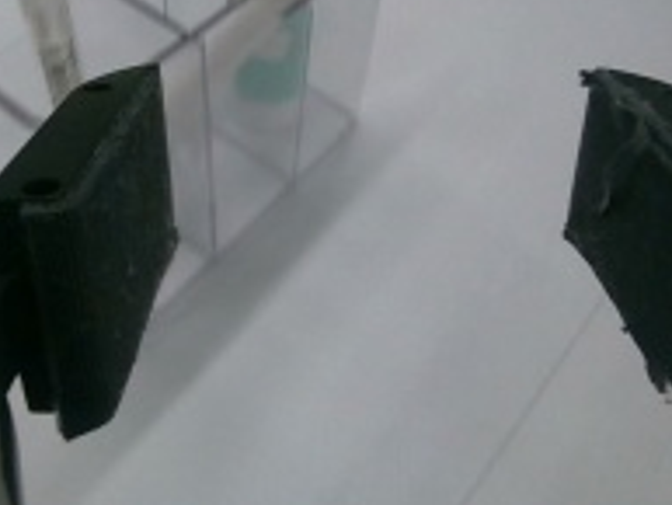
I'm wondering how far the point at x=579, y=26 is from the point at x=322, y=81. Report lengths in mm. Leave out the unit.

153

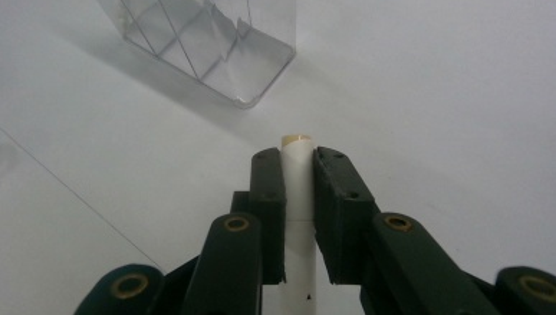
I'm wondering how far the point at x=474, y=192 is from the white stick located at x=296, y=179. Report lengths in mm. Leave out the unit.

129

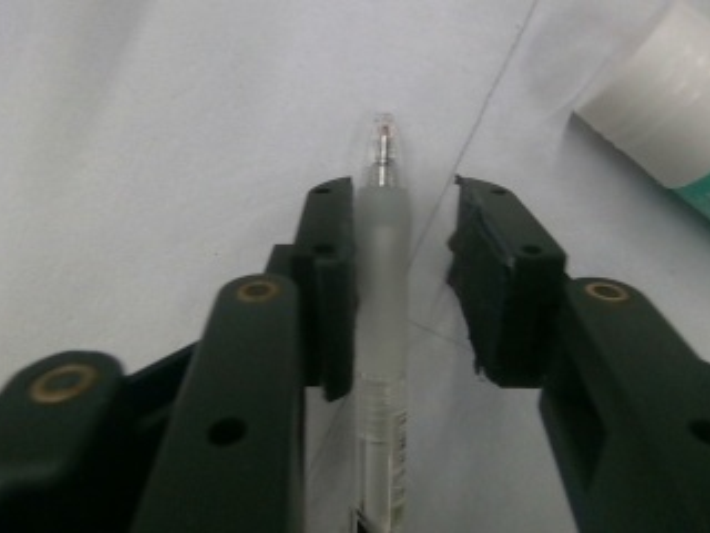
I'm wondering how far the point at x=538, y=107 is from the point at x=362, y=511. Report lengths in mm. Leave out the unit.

96

